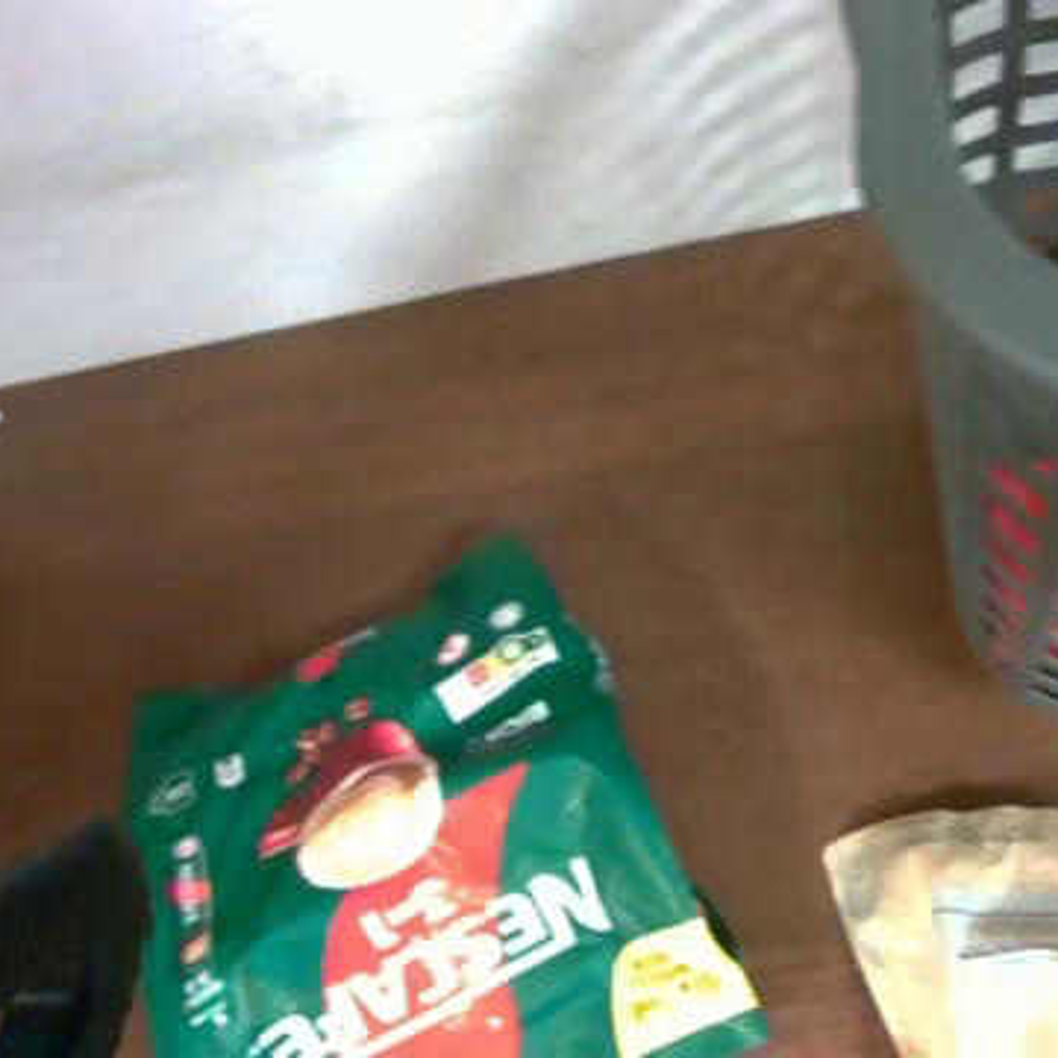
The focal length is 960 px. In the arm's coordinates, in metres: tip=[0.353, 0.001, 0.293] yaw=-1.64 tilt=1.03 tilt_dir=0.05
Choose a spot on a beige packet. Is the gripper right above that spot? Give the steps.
Beige packet: at (965, 886)
Spot straight below the gripper: (807, 1054)
Offset right in the picture ≈ 0.061 m
Offset up in the picture ≈ 0.050 m
Picture right, in the arm's axes = (cos(yaw), sin(yaw)) = (cos(-1.64), sin(-1.64)) = (-0.069, -0.998)
Picture up, in the arm's axes = (-sin(yaw), cos(yaw)) = (0.998, -0.069)
Move = offset right · picture right + offset up · picture up = 0.061 · (-0.069, -0.998) + 0.050 · (0.998, -0.069) = (0.046, -0.064) m
New position = tip + move = (0.353, 0.001) + (0.046, -0.064) = (0.399, -0.063) m
Distance to move = √(0.046² + (-0.064)²) = 0.079 m
Lined up (within 0.02 m)? 0.079 ≥ 0.02, so no
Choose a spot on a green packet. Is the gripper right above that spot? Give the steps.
Green packet: at (424, 897)
Spot straight below the gripper: (807, 1054)
Offset right in the picture ≈ -0.127 m
Offset up in the picture ≈ 0.046 m
Picture right, in the arm's axes = (cos(yaw), sin(yaw)) = (cos(-1.64), sin(-1.64)) = (-0.069, -0.998)
Picture up, in the arm's axes = (-sin(yaw), cos(yaw)) = (0.998, -0.069)
Move = offset right · picture right + offset up · picture up = -0.127 · (-0.069, -0.998) + 0.046 · (0.998, -0.069) = (0.055, 0.124) m
New position = tip + move = (0.353, 0.001) + (0.055, 0.124) = (0.408, 0.125) m
Distance to move = √(0.055² + 0.124²) = 0.136 m
Lined up (within 0.02 m)? 0.136 ≥ 0.02, so no
